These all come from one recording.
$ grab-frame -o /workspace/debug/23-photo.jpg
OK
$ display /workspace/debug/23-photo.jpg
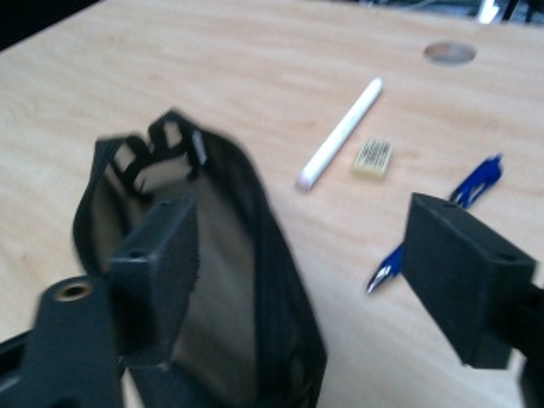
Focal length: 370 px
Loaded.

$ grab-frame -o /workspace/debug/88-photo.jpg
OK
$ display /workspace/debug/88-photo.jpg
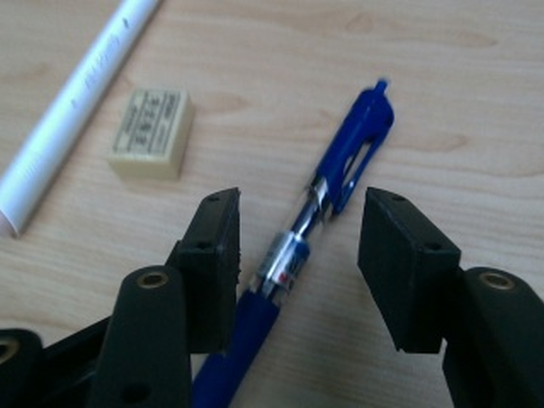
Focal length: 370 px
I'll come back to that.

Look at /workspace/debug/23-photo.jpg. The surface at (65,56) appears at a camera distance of 485mm.
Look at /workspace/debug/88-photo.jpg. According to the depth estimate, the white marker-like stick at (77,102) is 137mm from the camera.
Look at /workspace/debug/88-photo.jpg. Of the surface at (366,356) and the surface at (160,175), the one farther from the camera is the surface at (160,175).
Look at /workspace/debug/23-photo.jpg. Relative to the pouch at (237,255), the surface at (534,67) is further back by 115mm.
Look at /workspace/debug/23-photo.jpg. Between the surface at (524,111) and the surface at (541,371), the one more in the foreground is the surface at (541,371).
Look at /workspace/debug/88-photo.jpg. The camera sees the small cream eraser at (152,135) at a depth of 125mm.
